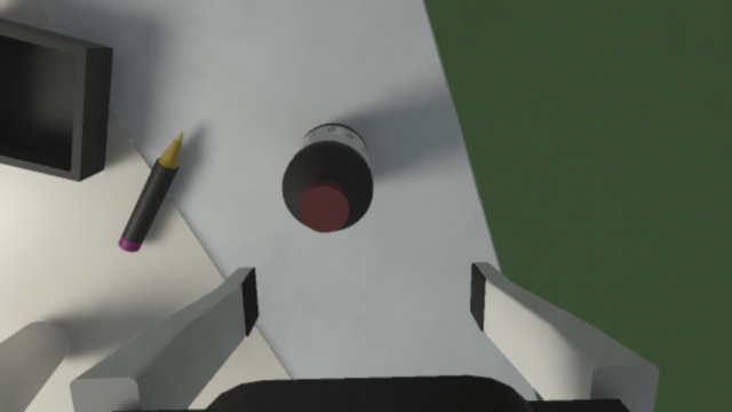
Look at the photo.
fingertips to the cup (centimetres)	38.7
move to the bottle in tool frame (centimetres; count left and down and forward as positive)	[2.1, -2.3, 11.8]
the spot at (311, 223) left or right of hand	left
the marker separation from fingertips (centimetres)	27.9
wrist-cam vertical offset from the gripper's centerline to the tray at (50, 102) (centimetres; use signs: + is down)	-7.2
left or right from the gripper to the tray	left
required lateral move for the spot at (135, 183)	left
